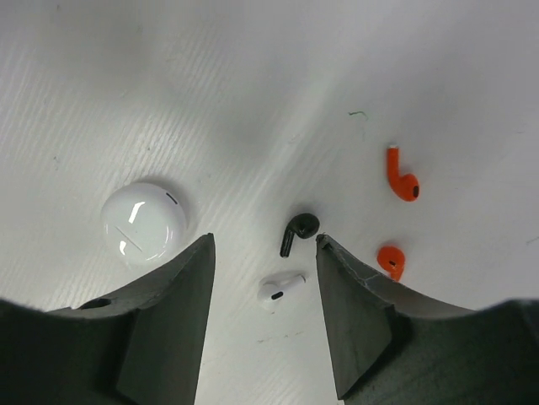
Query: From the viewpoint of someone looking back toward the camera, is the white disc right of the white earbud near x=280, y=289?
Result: yes
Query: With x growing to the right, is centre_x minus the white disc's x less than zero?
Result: no
